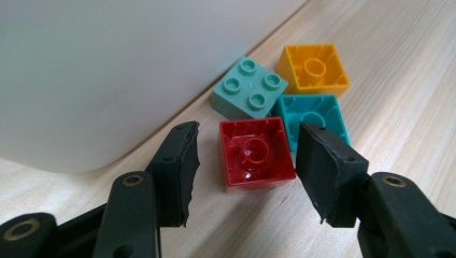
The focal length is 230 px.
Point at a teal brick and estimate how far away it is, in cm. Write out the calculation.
Location: (248, 88)
Endpoints: (224, 77), (270, 108)
Size in the image = √((270 − 224)² + (108 − 77)²) = 55 px
Real size ≈ 3.0 cm
Distance from the camera = focal length × real size ÷ size in the image = 230 × 3.0 ÷ 55 = 12.5 cm
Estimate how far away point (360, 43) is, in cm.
17.7
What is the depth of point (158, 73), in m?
0.090
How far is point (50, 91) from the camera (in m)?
0.062
